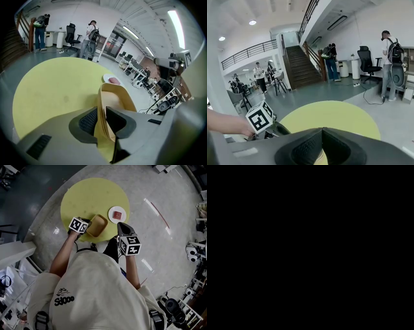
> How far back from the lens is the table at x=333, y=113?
Approximately 0.4 metres.
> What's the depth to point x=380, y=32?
Approximately 1.4 metres.
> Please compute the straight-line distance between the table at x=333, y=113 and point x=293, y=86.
Approximately 2.5 metres.
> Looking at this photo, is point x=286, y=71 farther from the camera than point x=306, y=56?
No.
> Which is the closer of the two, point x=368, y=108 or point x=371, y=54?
Point x=368, y=108.
